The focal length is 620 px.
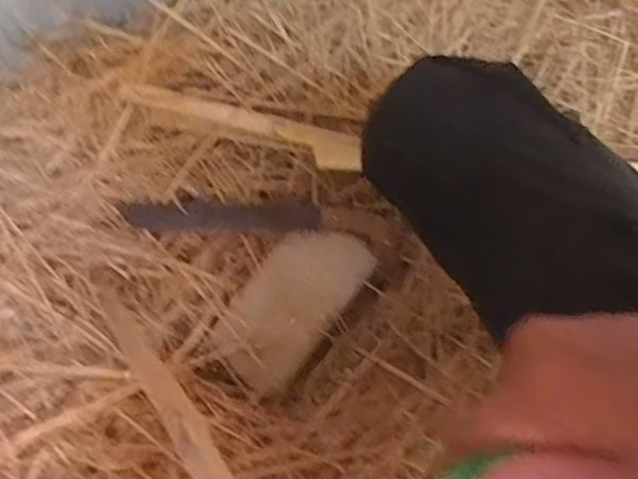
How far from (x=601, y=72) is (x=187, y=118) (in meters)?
0.52

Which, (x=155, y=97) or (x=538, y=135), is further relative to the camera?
(x=155, y=97)

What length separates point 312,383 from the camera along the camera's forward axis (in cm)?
71.6

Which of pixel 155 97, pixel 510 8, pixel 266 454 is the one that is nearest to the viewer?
pixel 266 454

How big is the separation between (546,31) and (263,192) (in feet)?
1.36

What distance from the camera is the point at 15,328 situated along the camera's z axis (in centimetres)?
71.8

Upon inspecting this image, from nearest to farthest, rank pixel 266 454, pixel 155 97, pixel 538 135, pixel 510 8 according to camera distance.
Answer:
pixel 538 135 < pixel 266 454 < pixel 155 97 < pixel 510 8

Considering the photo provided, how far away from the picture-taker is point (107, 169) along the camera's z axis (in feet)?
2.45

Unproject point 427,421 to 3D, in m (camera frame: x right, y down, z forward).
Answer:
(0.123, 0.207, 0.702)

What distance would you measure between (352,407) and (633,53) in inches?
22.34

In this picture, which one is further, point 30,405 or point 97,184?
point 97,184

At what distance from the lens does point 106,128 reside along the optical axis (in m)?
0.74

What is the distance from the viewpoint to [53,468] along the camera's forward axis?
67.8cm

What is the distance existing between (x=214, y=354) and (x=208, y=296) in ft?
0.22

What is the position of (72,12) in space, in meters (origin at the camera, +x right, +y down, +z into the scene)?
(-0.270, -0.249, 0.688)

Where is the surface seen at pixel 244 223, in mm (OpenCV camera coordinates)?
(-84, -18, 700)

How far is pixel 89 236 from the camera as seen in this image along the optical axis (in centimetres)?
74.0

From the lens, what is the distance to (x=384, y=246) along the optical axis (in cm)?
69.5

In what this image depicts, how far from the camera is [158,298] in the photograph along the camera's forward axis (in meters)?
0.74

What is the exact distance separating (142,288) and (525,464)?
0.61 meters

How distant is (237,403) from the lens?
0.71 metres

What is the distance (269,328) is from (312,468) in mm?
158

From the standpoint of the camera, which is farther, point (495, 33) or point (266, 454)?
point (495, 33)
